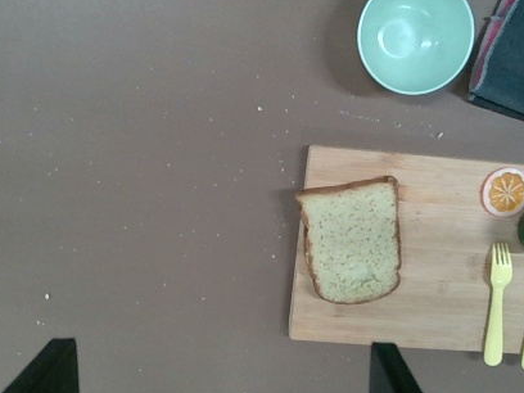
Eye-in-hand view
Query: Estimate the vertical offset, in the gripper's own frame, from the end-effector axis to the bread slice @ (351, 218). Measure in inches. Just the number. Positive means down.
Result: +1.5
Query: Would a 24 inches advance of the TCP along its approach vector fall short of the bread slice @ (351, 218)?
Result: No.
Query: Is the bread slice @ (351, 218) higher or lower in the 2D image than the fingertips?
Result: Higher.
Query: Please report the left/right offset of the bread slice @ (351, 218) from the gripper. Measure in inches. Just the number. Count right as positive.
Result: +4.5
